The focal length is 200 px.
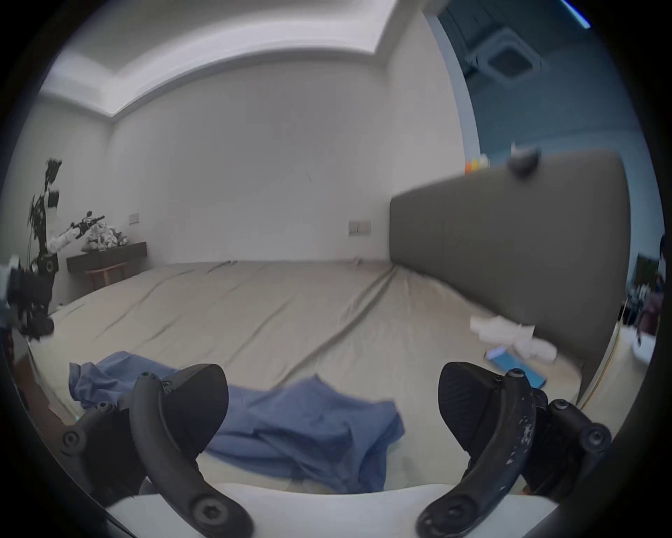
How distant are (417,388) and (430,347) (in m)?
0.14

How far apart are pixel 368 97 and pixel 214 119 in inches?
52.70

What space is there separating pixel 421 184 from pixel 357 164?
556 millimetres

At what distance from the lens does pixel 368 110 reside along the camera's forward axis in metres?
1.30

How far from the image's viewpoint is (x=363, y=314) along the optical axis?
0.61 metres

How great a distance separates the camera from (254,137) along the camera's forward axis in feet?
4.15

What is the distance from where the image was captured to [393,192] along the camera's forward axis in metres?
1.48

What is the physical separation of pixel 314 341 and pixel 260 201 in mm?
1277

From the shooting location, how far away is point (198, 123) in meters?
1.14

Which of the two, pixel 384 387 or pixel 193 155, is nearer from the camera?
pixel 384 387

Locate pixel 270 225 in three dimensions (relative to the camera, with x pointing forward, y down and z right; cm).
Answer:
(144.3, -33.6, -50.1)

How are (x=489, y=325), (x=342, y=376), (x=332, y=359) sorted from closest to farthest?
(x=342, y=376)
(x=332, y=359)
(x=489, y=325)

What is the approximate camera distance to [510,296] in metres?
0.45

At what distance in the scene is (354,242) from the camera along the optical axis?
60.80 inches

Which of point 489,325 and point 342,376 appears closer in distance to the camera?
point 342,376

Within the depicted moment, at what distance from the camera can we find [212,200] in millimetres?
1336

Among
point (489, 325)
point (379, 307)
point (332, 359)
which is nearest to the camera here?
point (332, 359)

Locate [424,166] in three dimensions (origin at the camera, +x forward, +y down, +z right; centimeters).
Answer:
(143.9, -87.4, 75.0)

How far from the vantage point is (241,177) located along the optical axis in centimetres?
132.9

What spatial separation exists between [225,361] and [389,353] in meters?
0.36

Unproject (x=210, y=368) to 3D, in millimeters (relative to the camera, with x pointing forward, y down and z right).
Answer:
(70, 44, -56)

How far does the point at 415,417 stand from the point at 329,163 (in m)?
1.56

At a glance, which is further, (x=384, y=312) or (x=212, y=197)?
(x=212, y=197)
